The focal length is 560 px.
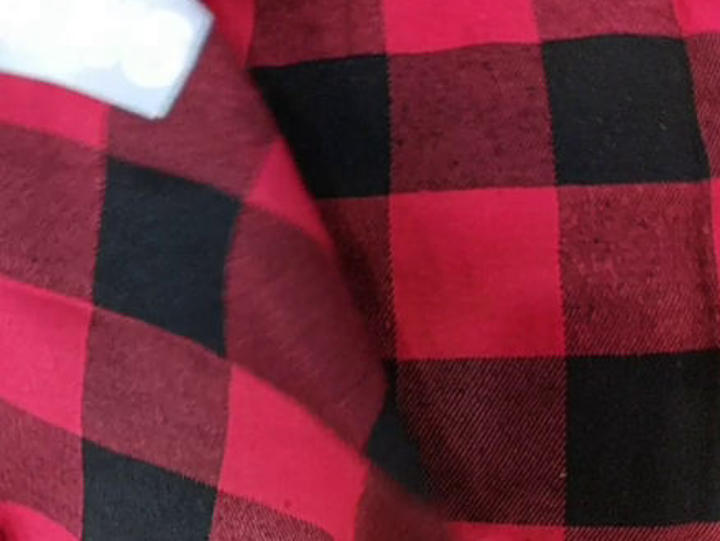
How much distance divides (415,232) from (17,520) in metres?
0.146

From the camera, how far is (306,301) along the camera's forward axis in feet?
0.391

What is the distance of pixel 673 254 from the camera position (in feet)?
0.378

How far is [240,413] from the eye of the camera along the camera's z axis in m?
0.121

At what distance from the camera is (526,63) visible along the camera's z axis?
0.419 ft

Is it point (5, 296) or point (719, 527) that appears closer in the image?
point (719, 527)

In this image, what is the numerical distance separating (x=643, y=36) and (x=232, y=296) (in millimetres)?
117

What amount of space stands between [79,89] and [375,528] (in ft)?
0.399

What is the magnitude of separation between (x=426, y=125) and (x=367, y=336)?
0.052m

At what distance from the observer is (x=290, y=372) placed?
0.119 metres

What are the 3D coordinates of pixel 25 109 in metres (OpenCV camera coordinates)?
(-0.083, -0.040, 0.119)

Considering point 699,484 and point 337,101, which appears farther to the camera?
point 337,101

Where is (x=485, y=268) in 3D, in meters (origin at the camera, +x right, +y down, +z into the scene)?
(0.029, 0.000, 0.126)

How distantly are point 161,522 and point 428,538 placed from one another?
0.217ft

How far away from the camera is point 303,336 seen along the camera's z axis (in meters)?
0.119

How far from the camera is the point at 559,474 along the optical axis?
0.383 feet

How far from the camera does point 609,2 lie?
0.403ft

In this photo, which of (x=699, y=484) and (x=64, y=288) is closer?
(x=699, y=484)

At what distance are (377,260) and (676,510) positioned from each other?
0.092 m

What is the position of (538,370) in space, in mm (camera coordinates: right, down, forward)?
(40, 23, 120)

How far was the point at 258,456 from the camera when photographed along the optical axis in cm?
12.1
